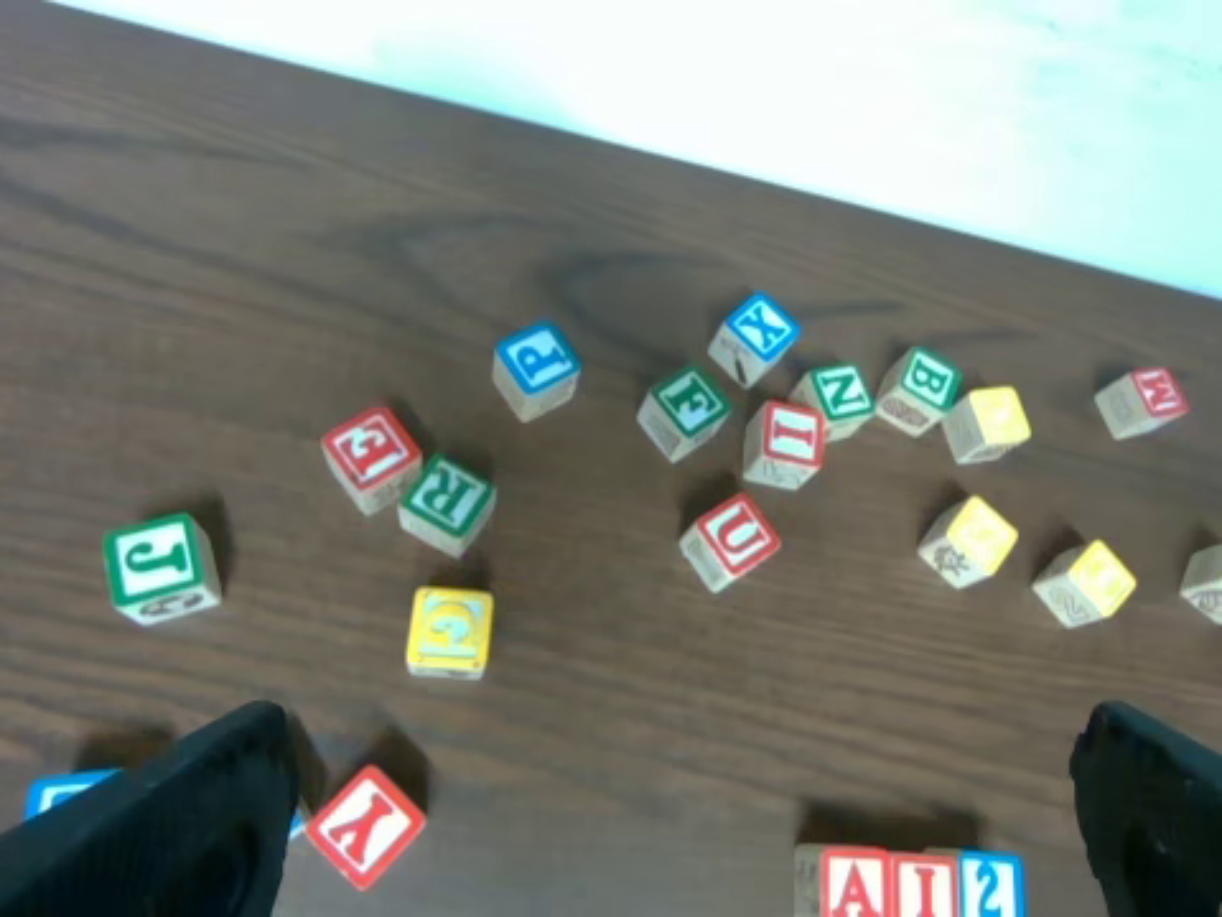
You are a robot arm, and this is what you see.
width across the blue-lettered block at (x=533, y=365): 3.7 cm
nearer item, the yellow cube at (x=449, y=645) vs the blue-lettered block at (x=533, y=365): The yellow cube
the yellow cube at (x=449, y=645) breadth: 3.0 cm
